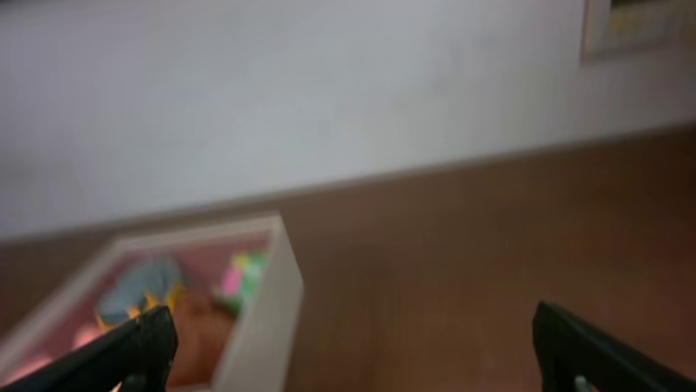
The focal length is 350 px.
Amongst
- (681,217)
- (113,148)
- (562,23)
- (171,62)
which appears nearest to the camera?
(681,217)

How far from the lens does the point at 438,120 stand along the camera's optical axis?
1.951 ft

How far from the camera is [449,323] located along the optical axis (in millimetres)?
313

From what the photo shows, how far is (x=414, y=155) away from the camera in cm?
62.4

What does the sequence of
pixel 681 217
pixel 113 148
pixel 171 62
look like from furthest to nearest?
1. pixel 113 148
2. pixel 171 62
3. pixel 681 217

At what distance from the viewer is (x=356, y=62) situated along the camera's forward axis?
0.558m

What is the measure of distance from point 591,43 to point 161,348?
0.654 metres

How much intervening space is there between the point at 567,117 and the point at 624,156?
10.8 centimetres

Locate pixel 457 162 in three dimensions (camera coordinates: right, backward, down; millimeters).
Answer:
(197, -617, -56)

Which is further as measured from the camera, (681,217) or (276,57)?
(276,57)

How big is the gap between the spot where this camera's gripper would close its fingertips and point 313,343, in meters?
0.251

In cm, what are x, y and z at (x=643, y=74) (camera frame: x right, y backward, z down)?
(46.4, -54.4, -18.7)

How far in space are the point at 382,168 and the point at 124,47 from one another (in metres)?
0.466

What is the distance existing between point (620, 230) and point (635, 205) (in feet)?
0.197

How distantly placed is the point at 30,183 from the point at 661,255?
0.970 m

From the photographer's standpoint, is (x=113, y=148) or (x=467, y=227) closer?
(x=467, y=227)

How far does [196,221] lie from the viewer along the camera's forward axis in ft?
2.031

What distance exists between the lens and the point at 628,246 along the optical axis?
0.352 m

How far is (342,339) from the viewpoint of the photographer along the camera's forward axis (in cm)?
32.2

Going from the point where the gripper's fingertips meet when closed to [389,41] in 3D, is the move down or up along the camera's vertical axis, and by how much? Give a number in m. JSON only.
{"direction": "up", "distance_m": 0.270}

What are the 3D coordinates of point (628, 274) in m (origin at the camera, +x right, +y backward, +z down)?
(0.260, -0.321, 0.074)

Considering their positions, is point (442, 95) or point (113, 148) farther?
point (113, 148)

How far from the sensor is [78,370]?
0.063 meters

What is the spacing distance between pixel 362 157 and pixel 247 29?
276 mm

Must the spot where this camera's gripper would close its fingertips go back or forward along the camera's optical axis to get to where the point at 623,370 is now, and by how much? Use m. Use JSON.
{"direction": "back", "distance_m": 0.031}

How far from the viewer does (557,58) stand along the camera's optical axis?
54.1cm

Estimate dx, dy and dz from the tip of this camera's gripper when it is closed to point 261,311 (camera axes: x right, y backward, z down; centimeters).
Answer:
(-6.3, -17.5, 5.5)
